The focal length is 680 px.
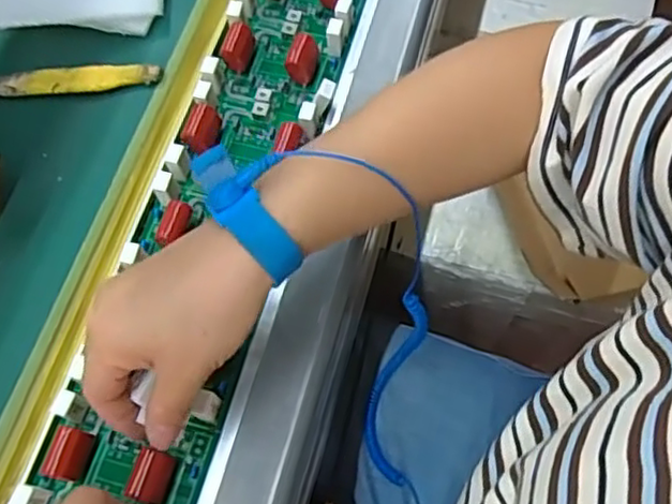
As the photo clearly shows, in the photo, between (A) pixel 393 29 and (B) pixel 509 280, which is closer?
(A) pixel 393 29

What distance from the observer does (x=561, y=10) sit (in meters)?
0.784

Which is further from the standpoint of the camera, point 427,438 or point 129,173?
point 427,438

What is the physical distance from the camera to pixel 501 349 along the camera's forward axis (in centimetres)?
81.5

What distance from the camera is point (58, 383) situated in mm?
393

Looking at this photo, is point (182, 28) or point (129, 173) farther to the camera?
point (182, 28)

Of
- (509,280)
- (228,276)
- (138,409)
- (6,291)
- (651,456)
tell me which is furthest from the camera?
(509,280)

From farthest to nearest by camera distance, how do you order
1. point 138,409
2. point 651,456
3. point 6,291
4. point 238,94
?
1. point 238,94
2. point 6,291
3. point 138,409
4. point 651,456

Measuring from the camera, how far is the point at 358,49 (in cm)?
48.1

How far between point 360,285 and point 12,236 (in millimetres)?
262

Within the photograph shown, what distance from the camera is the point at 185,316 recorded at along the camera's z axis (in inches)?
11.88

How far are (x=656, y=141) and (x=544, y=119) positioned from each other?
6.3 centimetres

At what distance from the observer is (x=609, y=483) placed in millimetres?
251

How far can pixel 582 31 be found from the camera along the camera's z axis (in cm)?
34.4

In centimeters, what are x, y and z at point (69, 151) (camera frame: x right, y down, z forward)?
(-18.2, -6.8, 46.8)

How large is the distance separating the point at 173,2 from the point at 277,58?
0.093 meters

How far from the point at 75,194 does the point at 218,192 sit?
19.1 centimetres

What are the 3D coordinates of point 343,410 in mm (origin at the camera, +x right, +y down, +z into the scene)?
(6, 131, 565)

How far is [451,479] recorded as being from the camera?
513mm

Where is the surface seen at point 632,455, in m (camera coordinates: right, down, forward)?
(0.109, 0.074, 0.249)

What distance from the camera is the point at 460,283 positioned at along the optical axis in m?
0.677

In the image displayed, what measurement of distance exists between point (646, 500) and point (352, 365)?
1.147ft

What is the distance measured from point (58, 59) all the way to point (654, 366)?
440mm
